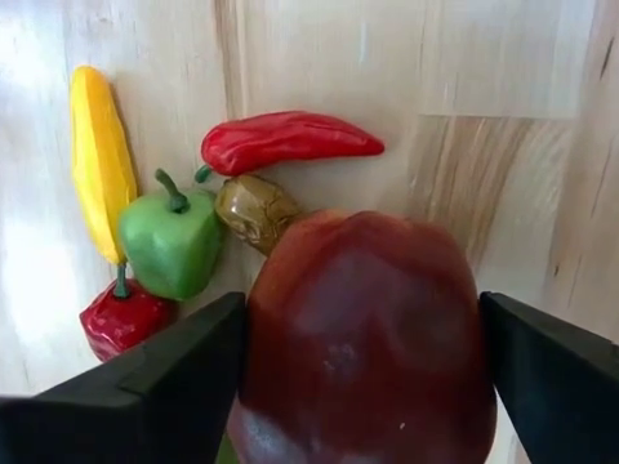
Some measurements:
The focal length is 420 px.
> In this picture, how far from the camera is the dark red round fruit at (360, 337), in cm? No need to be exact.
9 cm
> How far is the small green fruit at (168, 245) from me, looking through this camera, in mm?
122 mm
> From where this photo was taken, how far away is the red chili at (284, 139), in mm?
120 mm
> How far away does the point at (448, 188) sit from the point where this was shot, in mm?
124 mm
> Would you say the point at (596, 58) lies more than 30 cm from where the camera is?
no
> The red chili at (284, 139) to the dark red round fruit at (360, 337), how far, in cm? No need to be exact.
6 cm
